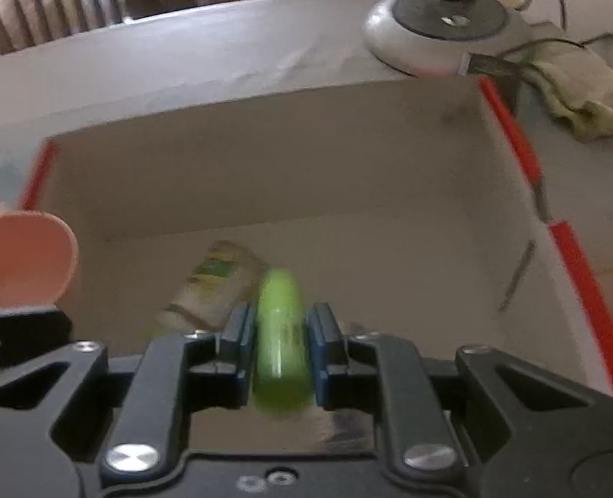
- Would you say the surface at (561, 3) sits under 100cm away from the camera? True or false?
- True.
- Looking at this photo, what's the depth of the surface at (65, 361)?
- About 8.1cm.
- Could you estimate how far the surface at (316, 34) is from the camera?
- About 51.4cm.
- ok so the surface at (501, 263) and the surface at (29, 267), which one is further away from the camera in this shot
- The surface at (501, 263).
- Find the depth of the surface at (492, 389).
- About 7.6cm.
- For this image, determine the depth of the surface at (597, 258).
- About 31.4cm.
